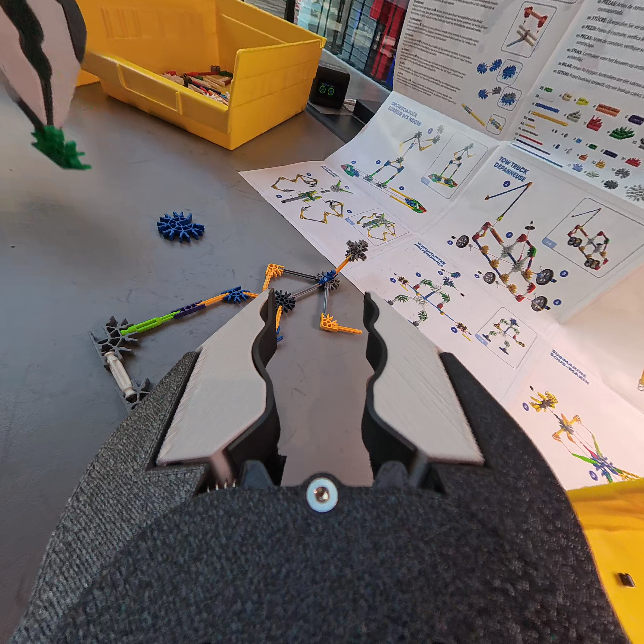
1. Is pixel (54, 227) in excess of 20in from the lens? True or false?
False
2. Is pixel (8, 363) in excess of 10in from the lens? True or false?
False
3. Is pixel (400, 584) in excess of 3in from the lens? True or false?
False
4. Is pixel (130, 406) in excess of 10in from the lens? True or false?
False
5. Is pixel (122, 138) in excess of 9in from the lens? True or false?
True
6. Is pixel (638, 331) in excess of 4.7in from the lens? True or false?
True
